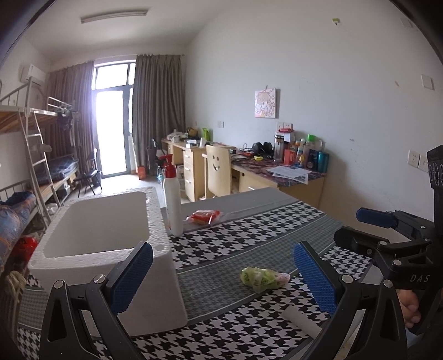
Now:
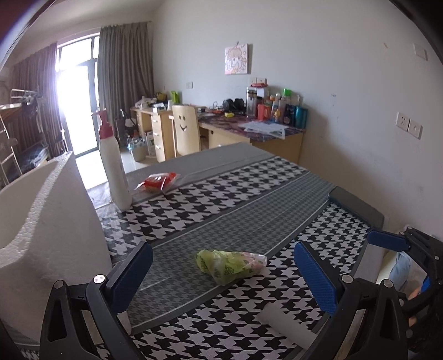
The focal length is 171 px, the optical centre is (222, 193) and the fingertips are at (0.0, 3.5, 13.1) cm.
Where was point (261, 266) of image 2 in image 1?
[286, 280]
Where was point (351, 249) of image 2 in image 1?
[353, 274]
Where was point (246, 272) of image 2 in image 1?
[275, 284]
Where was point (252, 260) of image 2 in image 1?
[280, 275]
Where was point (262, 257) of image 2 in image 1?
[286, 274]
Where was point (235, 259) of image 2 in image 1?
[269, 274]
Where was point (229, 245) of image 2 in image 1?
[262, 267]
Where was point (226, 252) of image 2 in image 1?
[263, 269]
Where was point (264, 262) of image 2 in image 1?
[287, 278]
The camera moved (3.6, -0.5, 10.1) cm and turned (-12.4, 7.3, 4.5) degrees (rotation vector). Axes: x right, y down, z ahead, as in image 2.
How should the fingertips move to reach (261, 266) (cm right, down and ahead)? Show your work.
In image 1: (286, 280)
Lens distortion: too large to triangulate
Depth by eye ≈ 18.6 cm
Right of the camera ≈ 4.6 cm
Down from the camera ≈ 8.6 cm
Offset = (right, down, depth) - fingertips = (4.6, 8.6, 18.6) - (0.0, 3.5, 13.1) = (4.6, 5.1, 5.5) cm
Would closing now pinch that exact spot? no
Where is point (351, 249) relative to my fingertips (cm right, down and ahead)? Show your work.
In image 1: (353, 274)
Lens distortion: too large to triangulate
Depth by eye ≈ 22.1 cm
Right of the camera ≈ 22.1 cm
Down from the camera ≈ 9.7 cm
Offset = (right, down, depth) - fingertips = (22.1, 9.7, 22.1) - (0.0, 3.5, 13.1) = (22.1, 6.2, 9.0) cm
Would closing now pinch that exact spot? no
